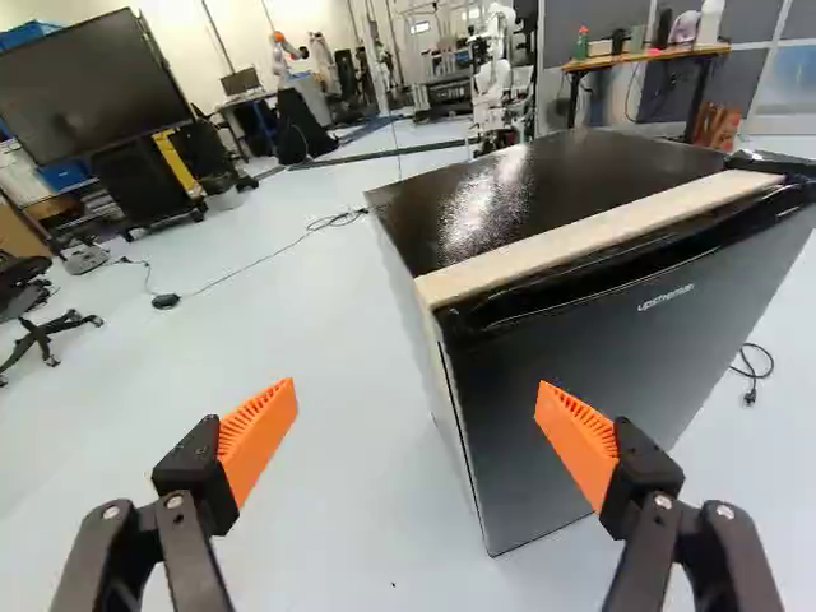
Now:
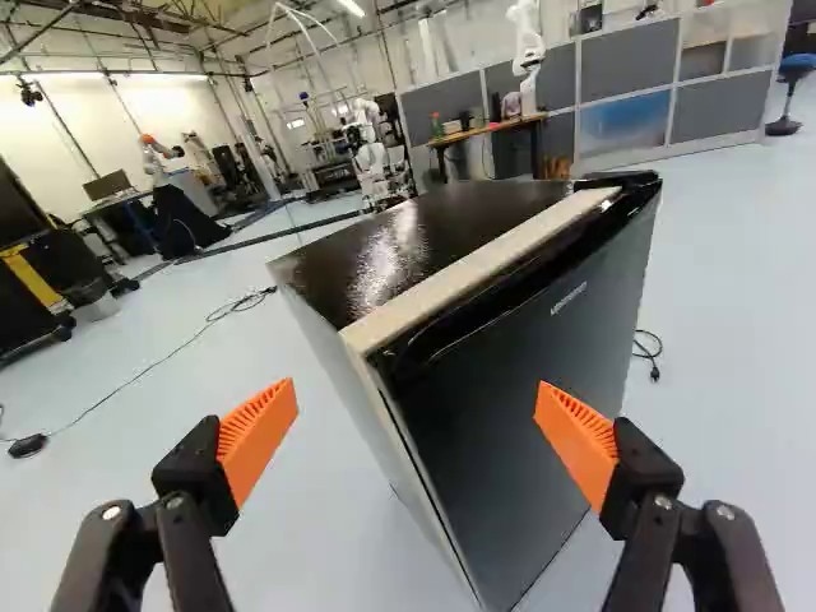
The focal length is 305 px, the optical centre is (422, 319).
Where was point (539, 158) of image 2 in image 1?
[703, 104]
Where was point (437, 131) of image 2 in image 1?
[580, 52]
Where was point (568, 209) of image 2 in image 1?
[708, 191]
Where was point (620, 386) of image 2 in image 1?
[696, 405]
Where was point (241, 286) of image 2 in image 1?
[340, 201]
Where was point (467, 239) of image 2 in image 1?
[569, 205]
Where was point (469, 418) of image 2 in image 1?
[515, 388]
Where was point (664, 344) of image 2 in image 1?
[774, 368]
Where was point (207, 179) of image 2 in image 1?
[325, 85]
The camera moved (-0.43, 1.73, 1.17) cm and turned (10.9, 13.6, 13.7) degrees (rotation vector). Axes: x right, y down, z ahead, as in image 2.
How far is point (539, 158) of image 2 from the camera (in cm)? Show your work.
Match in image 1: (703, 104)
Lens distortion: too large to triangulate
Depth by eye ≈ 299.1 cm
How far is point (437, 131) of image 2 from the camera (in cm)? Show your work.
Match in image 1: (580, 52)
Lens distortion: small
Without the rotation = (580, 52) rotated by (-10.9, -13.6, -13.7) degrees = (436, 137)
Shift in y = 137 − 131 = 6 px, too small to triangulate
Depth by eye ≈ 294.4 cm
